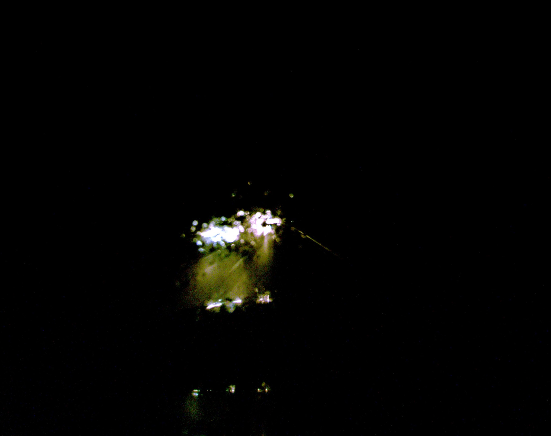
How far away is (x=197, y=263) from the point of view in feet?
23.3

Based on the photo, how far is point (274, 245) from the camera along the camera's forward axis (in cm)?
1193

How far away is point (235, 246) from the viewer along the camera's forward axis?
11725mm

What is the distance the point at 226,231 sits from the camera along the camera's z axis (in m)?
11.9

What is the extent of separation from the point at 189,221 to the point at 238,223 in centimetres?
3413

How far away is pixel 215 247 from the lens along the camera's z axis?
11.7m

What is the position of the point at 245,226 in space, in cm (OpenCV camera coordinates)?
(-196, 57, 1210)

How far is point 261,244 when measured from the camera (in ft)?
39.2

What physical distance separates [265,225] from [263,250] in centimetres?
3049

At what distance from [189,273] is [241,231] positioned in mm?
6466

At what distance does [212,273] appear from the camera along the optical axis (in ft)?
19.7

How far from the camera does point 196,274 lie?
5841 mm

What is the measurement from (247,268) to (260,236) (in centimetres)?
1122

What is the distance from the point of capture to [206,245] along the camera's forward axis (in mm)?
11762

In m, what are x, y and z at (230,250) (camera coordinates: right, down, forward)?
(-2.80, 1.88, 11.89)

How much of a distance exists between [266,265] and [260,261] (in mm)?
497

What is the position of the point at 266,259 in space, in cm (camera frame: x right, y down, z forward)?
(-49, 156, 762)

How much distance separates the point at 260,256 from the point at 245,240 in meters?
4.12
